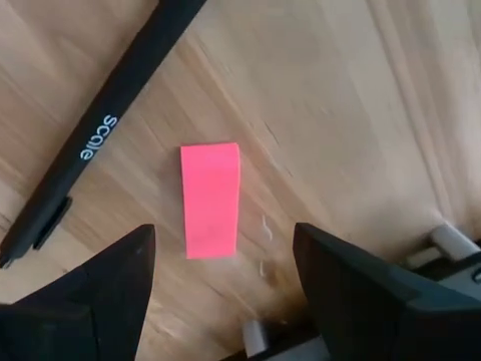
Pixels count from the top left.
If the robot exchanged the positions of the small pink eraser at (209, 160) and the black pen at (96, 124), would the small pink eraser at (209, 160) appear on the right or left of the black pen at (96, 124)? left
If this image were displayed mirrored, would the black pen at (96, 124) show up on the right or left half? right
